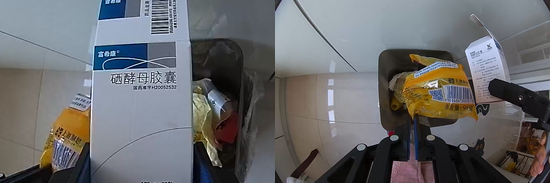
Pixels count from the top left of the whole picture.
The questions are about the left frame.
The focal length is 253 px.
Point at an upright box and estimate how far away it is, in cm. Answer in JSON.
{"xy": [142, 112], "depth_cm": 10.5}
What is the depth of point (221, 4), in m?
0.183
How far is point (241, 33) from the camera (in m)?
0.243
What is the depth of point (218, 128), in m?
0.378
